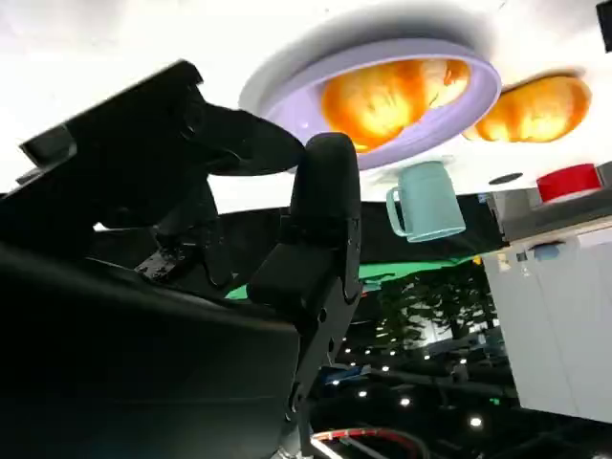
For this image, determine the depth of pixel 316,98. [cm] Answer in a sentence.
Relative to the camera, pixel 316,98 sits at a depth of 28.6 cm.
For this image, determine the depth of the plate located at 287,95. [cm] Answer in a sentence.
The plate located at 287,95 is at a depth of 23.3 cm.
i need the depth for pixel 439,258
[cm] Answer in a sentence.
Pixel 439,258 has a depth from the camera of 106.2 cm.
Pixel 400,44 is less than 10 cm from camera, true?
No
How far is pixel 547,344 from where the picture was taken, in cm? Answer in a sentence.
As far as I can tell, pixel 547,344 is 226.4 cm from the camera.
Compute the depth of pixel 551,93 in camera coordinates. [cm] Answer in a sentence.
Measured from the camera, pixel 551,93 is 31.0 cm away.
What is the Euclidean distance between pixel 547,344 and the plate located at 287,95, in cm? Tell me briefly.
Straight-line distance, pixel 547,344 to the plate located at 287,95: 262.9 cm.
